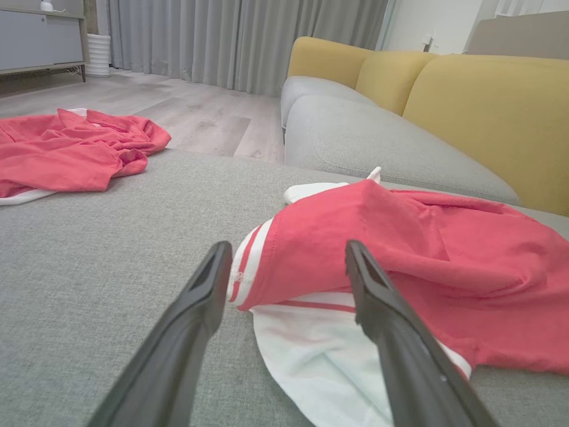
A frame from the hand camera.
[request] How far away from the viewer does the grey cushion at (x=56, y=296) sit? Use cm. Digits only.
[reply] 18.0
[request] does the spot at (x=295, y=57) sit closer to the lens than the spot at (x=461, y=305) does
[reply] no
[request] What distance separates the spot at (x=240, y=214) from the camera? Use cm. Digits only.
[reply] 29.2
